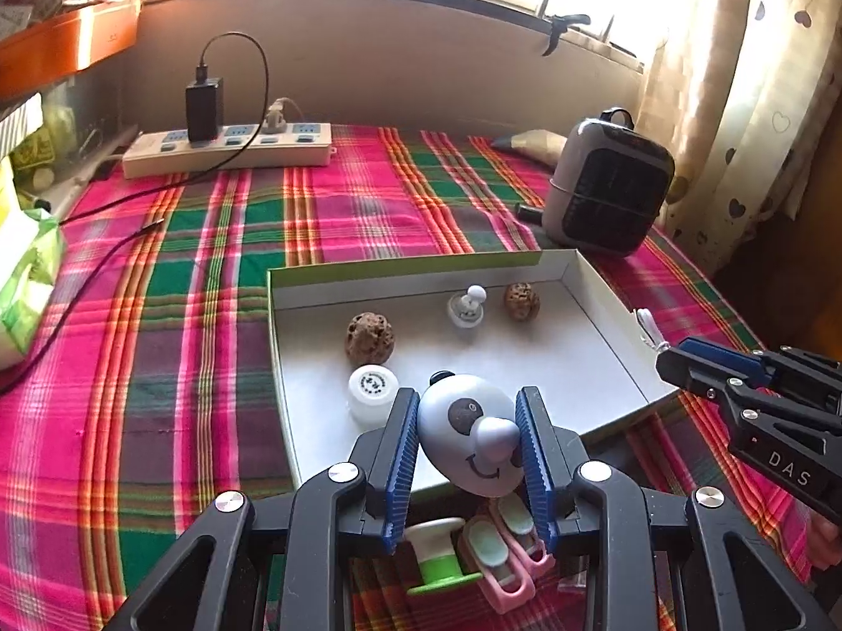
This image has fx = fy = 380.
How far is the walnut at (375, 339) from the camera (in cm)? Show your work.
True size ≈ 2.8 cm
Edge pixels: (345, 339), (394, 339)
Size in the image = 394 − 345 = 49 px
Depth = focal length × true size / size in the image = 380 × 2.8 / 49 = 21.7 cm
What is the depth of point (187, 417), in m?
0.16
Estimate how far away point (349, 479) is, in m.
0.07
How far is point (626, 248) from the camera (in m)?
0.37
